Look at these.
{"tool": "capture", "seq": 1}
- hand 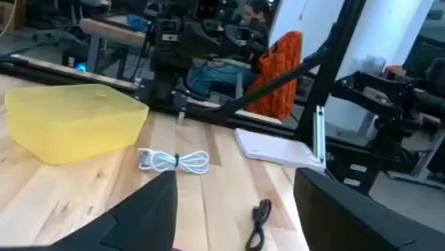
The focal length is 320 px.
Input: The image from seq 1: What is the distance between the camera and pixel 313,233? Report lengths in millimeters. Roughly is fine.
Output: 92
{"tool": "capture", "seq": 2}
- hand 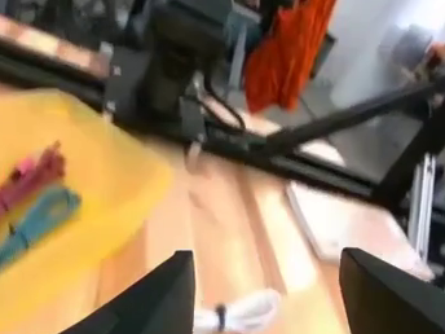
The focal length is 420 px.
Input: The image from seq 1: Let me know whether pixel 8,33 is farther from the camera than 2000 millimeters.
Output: yes
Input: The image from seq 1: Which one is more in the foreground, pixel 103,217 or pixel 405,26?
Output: pixel 103,217
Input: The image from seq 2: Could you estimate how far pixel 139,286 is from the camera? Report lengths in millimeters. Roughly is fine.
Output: 81
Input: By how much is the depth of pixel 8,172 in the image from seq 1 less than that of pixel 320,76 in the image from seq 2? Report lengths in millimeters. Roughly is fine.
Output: 4132
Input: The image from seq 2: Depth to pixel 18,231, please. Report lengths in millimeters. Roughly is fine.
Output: 281
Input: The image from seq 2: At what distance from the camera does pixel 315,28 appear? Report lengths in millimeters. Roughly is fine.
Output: 2208
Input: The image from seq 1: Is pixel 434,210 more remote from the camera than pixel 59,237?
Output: yes
